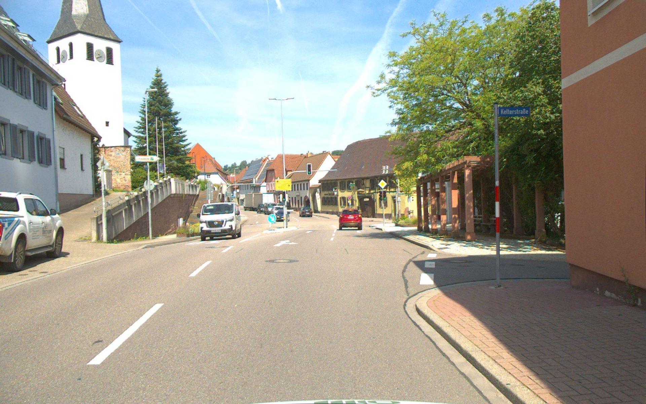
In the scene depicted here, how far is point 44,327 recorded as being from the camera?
6752mm

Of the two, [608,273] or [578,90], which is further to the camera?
[578,90]

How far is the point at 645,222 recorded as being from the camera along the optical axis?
6.63 metres

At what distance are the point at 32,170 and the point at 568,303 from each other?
82.7 feet

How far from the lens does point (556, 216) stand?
937 centimetres

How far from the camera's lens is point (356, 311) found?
291 inches

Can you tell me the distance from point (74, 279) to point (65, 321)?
15.2 ft

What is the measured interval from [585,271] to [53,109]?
29.1 meters

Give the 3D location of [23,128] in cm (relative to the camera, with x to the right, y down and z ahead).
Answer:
(-1385, -303, 2464)

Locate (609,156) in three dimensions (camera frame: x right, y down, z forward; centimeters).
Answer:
(380, -54, 734)

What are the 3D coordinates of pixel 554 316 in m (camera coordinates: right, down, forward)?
(2.66, 1.32, 6.39)

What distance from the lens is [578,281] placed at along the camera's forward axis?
869 cm

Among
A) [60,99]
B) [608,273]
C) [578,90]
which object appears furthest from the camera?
[60,99]

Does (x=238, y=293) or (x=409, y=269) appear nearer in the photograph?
(x=238, y=293)

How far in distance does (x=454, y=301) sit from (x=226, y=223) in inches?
871

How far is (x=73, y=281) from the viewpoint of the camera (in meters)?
10.9

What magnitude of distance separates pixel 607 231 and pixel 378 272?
4887mm

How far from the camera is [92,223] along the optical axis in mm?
25902

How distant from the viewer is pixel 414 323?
21.9 ft

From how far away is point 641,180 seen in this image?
6633mm

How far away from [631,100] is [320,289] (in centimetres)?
535

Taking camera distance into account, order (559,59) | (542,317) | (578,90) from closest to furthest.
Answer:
(542,317) < (578,90) < (559,59)

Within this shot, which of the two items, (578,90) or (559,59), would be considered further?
(559,59)
